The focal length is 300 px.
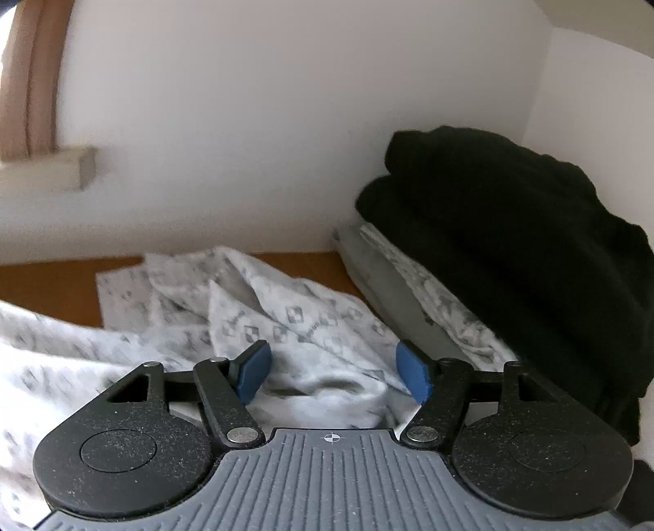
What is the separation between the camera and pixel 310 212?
315 millimetres

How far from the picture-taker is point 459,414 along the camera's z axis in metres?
0.066

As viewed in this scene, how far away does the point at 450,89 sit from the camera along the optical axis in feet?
0.957

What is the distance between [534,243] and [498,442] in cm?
16.3

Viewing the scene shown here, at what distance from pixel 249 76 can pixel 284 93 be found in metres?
0.036

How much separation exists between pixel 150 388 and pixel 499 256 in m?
0.214

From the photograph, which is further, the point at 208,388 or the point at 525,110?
the point at 525,110

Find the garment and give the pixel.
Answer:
(285, 326)

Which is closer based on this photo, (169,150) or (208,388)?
(208,388)

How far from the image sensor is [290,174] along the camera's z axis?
280 mm

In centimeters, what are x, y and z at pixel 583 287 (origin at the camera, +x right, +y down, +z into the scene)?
(15.1, 0.0, 13.9)

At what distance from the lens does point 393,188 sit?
0.290 metres

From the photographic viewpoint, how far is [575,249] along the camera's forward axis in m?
0.145

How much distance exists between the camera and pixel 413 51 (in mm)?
246

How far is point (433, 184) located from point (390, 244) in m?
0.082

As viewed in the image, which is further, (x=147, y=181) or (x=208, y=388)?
(x=147, y=181)

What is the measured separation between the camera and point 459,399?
0.073 metres

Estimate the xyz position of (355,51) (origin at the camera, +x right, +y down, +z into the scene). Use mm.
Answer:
(20, -225, 227)
